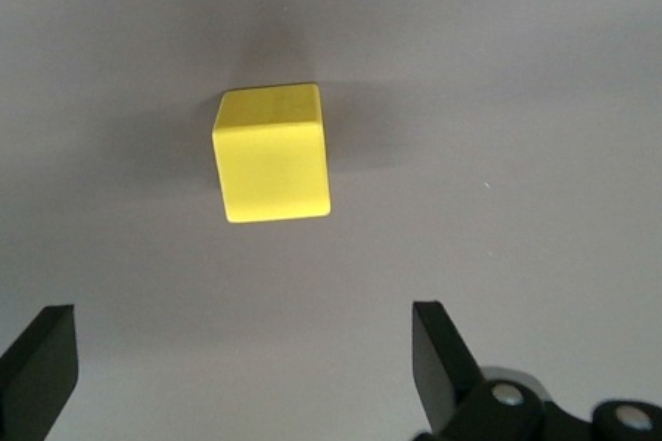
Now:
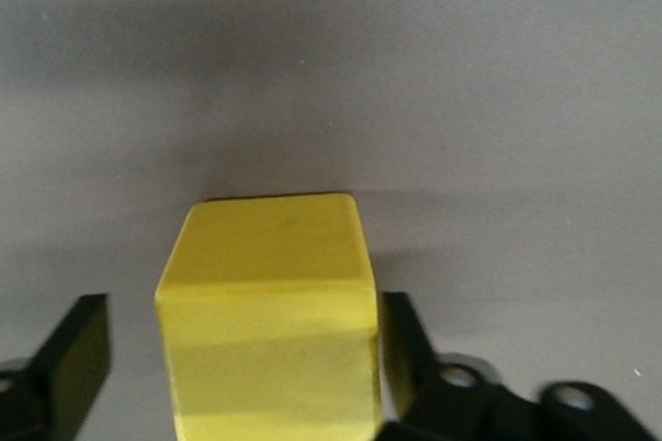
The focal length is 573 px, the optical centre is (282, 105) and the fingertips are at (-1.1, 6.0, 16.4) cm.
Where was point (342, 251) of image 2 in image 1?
[307, 110]
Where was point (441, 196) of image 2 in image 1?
[374, 84]
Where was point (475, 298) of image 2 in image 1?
[390, 144]
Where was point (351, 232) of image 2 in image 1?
[313, 101]
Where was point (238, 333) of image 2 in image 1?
[255, 152]
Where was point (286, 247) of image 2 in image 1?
[278, 110]
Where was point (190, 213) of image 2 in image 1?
[224, 97]
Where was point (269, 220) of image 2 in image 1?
[268, 98]
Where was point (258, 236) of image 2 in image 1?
[263, 106]
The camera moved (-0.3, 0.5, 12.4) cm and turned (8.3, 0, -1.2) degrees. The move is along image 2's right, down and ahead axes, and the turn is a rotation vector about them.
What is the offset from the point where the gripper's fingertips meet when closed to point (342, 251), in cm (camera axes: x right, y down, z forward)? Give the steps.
Same point in image 1: (307, 110)
Lens distortion: small
Without the rotation = (307, 110) rotated by (-8.3, 0, 1.2) degrees = (306, 194)
Shift in y = 194 − 251 = -57 px
Pixels from centre = 194 − 105 = 89 px
Depth = (focal length × move down − pixels from centre × move ahead) / shift = (573 × 0.5 − 89 × 12.4) / (-57) = (286.5 − 1103.6) / (-57) = -817.1 / (-57) = 14.3 cm
Right of the camera = (x − centre x) × depth / focal length = (342 − 282) × 14.3 / 573 = 1.5 cm
Down from the camera = (y − centre y) × depth / focal length = (251 − 105) × 14.3 / 573 = 3.6 cm
Offset = (right, down, depth) − fingertips = (1.5, 3.6, 14.3) − (-1.1, 6.0, 16.4) = (2.6, -2.4, -2.1) cm
If I closed now, would that point be between the fingertips? no
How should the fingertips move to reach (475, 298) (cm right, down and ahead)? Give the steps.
Same point in image 1: (390, 144)
Lens distortion: small
Without the rotation = (390, 144) rotated by (-8.3, 0, 1.2) degrees = (391, 231)
Shift in x = 391 − 475 = -84 px
Pixels from centre = 391 − 282 = 109 px
Depth = (focal length × move right − pixels from centre × move ahead) / shift = (573 × (-0.3) − 109 × 12.4) / (-84) = (-171.9 − 1351.6) / (-84) = -1523.5 / (-84) = 18.1 cm
Right of the camera = (x − centre x) × depth / focal length = (475 − 282) × 18.1 / 573 = 6.1 cm
Down from the camera = (y − centre y) × depth / focal length = (298 − 105) × 18.1 / 573 = 6.1 cm
Offset = (right, down, depth) − fingertips = (6.1, 6.1, 18.1) − (-1.1, 6.0, 16.4) = (7.2, 0.1, 1.7) cm
If I closed now, would that point be between the fingertips? no
